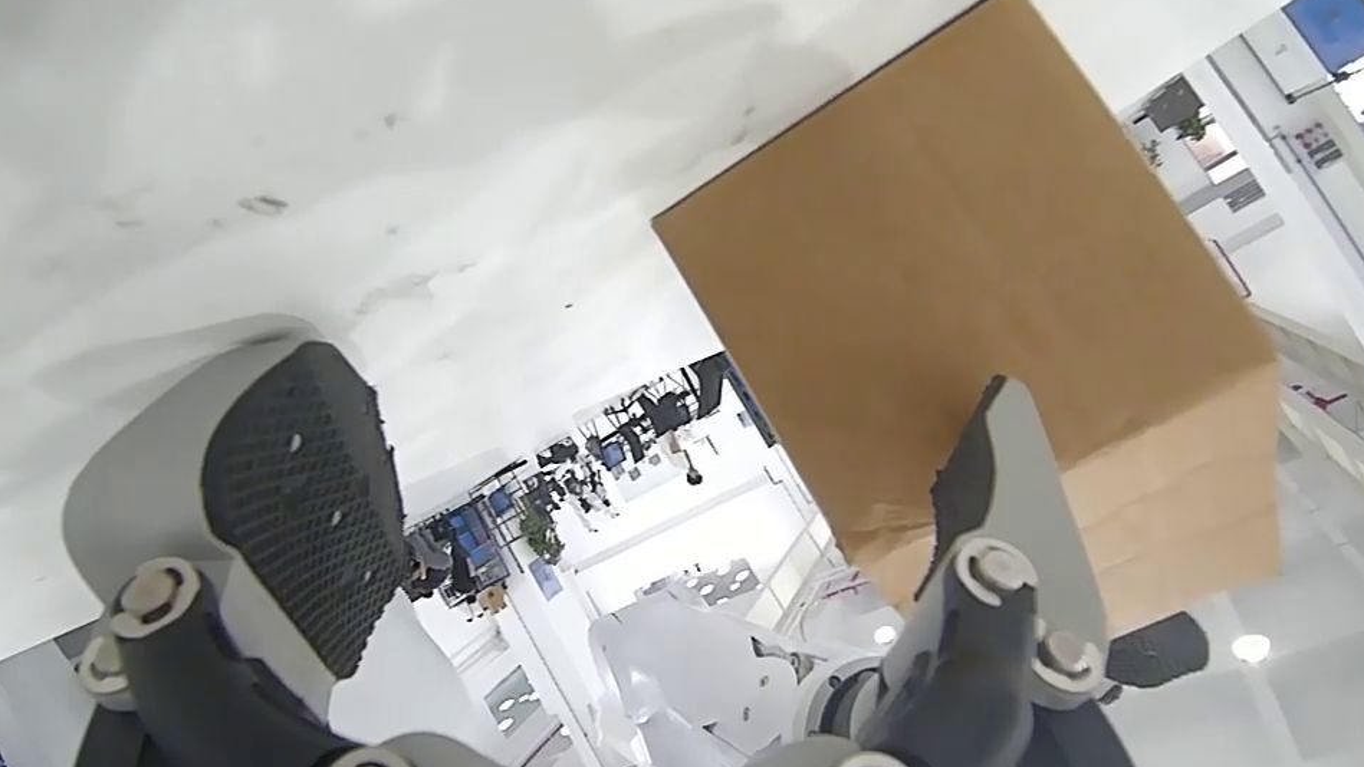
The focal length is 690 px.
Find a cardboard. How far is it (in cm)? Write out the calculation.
Position in the image: (963, 221)
Edge pixels: (814, 494), (1199, 241)
Size in the image = sqrt((1199 - 814)^2 + (494 - 241)^2) = 461 px
Real size ≈ 7.9 cm
Distance = focal length * real size / size in the image = 690 * 7.9 / 461 = 11.8 cm
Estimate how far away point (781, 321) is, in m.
0.14
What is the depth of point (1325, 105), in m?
4.91
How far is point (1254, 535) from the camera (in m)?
0.14
